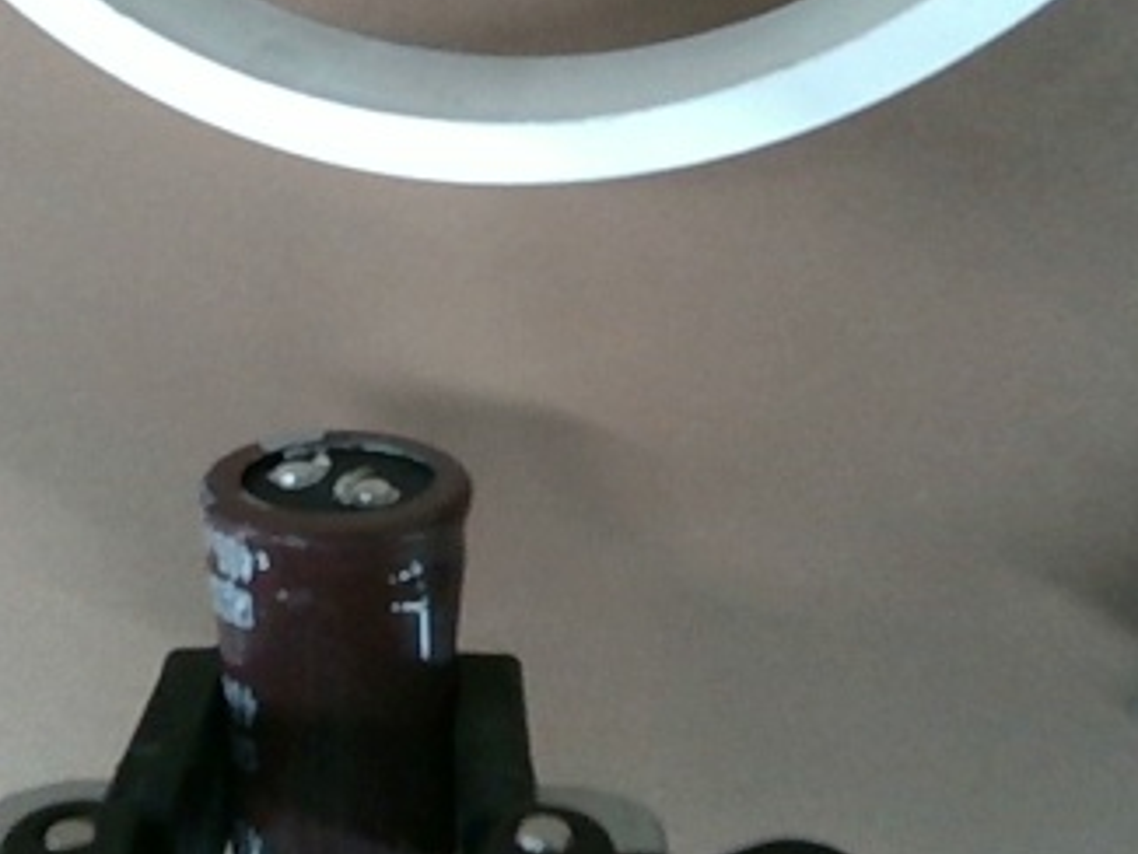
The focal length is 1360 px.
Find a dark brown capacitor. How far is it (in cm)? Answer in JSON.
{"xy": [337, 568], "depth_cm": 13.4}
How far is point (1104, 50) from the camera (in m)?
0.145
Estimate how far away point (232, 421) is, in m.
0.190
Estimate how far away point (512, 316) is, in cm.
17.4
